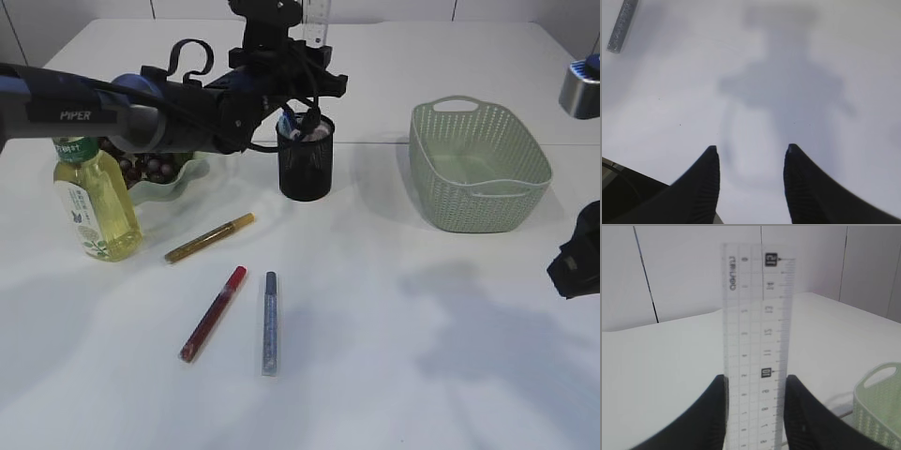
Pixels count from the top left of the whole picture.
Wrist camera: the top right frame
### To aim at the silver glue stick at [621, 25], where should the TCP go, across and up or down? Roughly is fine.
You'd go 7 in left and 1 in up.

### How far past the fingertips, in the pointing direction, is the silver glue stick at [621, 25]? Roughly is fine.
10 in.

